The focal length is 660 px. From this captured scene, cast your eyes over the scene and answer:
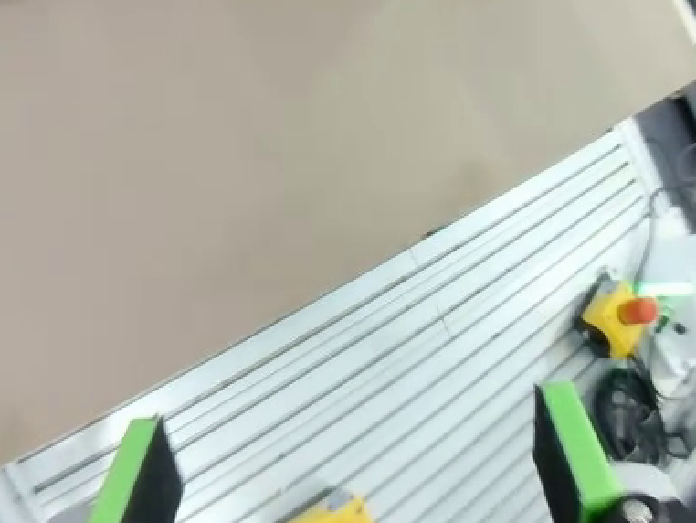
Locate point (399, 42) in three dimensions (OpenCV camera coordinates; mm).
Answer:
(49, -208, 611)

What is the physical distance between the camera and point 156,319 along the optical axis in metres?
0.460

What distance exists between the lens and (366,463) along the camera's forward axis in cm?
68.3

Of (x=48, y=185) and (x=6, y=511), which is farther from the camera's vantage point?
(x=6, y=511)

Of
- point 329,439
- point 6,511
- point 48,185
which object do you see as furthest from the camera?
point 329,439

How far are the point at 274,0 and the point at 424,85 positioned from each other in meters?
0.165

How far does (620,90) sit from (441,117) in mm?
324

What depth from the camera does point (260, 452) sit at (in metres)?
0.628

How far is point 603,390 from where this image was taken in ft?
2.837

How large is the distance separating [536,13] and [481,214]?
0.255 meters

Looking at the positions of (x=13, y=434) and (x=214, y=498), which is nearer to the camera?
(x=13, y=434)

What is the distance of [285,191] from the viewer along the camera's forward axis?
52.7 centimetres

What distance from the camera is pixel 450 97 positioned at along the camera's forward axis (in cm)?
63.2

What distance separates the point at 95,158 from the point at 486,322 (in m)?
0.510

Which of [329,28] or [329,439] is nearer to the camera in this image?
[329,28]

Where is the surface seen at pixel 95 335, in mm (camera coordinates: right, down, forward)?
(-174, 52, 436)

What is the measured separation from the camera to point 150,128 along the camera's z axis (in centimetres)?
47.7

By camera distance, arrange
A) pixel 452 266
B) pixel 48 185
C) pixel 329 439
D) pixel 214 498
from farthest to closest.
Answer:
pixel 452 266
pixel 329 439
pixel 214 498
pixel 48 185

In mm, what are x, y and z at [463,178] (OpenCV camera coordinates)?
(110, -79, 625)

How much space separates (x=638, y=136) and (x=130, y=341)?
895 millimetres

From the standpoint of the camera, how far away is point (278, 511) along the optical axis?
2.054 ft

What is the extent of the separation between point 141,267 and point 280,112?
17.4 cm

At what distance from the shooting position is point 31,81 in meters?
0.434
